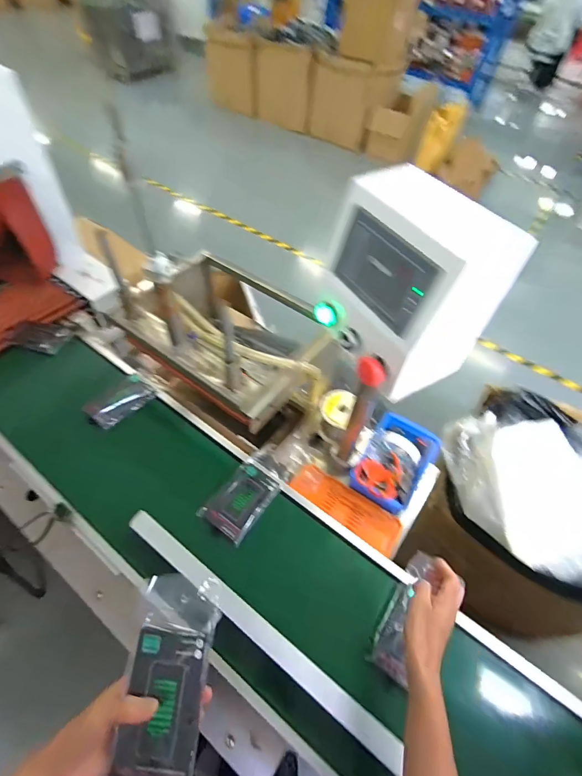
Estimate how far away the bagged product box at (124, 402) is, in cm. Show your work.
Endpoints: (90, 422), (149, 382)
Actual size ≈ 16.1 cm
Size in pixels = sqrt((149 - 90)^2 + (422 - 382)^2) = 71 px
Focal length ≈ 370 px
Distance = focal length * actual size / size in pixels = 370 * 16.1 / 71 = 83.9 cm
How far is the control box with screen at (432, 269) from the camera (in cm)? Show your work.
Endpoints: (499, 216), (386, 399)
Actual size ≈ 26.8 cm
Size in pixels = sqrt((499 - 386)^2 + (399 - 216)^2) = 215 px
Distance = focal length * actual size / size in pixels = 370 * 26.8 / 215 = 46.1 cm
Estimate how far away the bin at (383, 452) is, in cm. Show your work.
Endpoints: (417, 424), (370, 500)
Actual size ≈ 20.0 cm
Size in pixels = sqrt((417 - 370)^2 + (500 - 424)^2) = 89 px
Distance = focal length * actual size / size in pixels = 370 * 20.0 / 89 = 83.1 cm
